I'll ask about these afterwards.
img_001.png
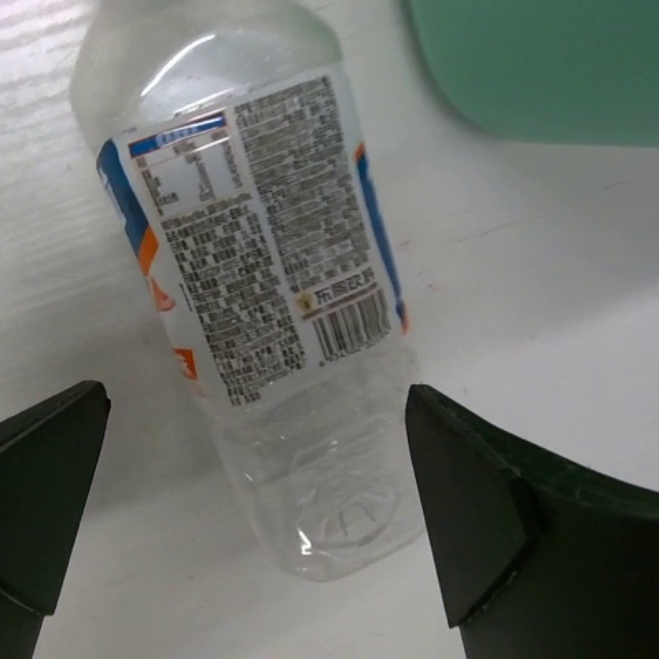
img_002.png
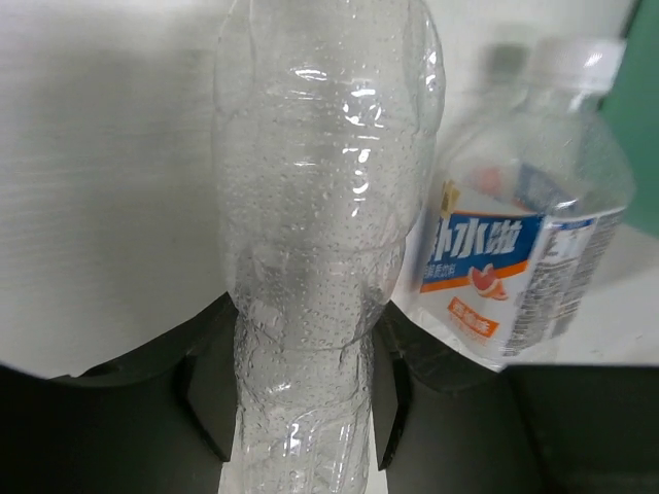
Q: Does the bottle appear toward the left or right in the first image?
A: left
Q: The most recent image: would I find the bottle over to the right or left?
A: right
